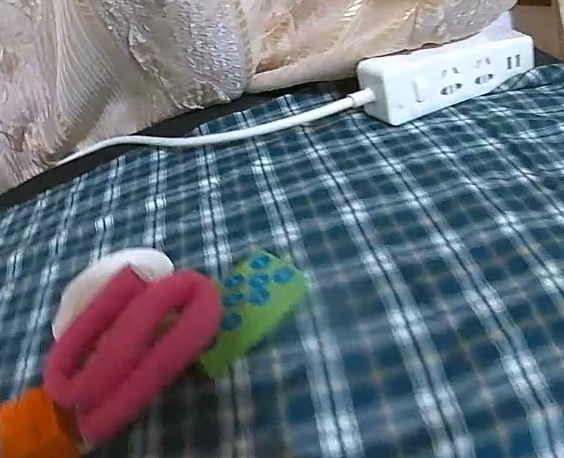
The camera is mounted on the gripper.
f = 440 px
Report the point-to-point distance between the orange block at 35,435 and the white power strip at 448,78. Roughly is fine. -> Around 346 mm, point to point.
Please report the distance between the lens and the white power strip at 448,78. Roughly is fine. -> Its depth is about 312 mm.
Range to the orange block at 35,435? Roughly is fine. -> 144 mm from the camera.
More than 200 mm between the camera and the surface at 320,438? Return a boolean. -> False
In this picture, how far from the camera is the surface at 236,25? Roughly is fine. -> The depth is 309 mm.
